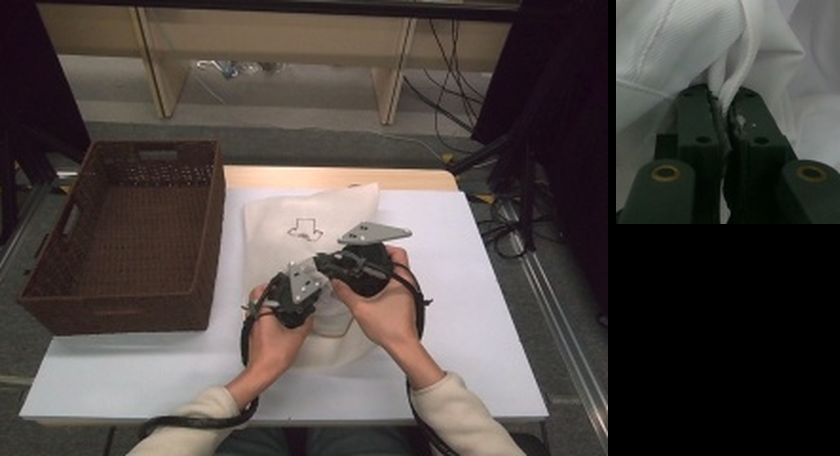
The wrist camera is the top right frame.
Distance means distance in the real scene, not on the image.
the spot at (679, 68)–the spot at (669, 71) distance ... 3 millimetres
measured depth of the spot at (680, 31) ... 95 millimetres
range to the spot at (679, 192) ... 65 millimetres
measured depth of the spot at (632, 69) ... 94 millimetres
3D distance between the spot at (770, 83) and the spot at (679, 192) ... 73 millimetres
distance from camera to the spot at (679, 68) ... 103 millimetres
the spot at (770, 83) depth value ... 130 millimetres
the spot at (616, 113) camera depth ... 95 millimetres
